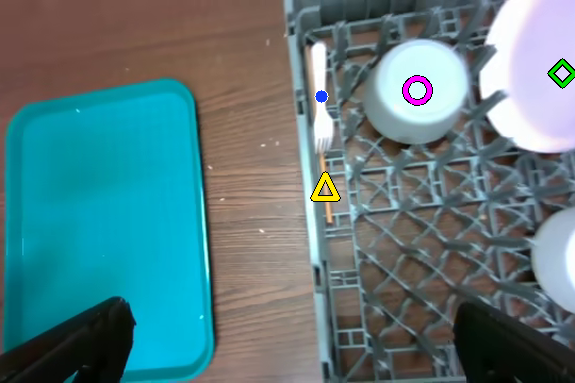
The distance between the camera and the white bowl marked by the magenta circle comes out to 36.6 centimetres.
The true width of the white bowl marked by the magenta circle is 10.2 centimetres.
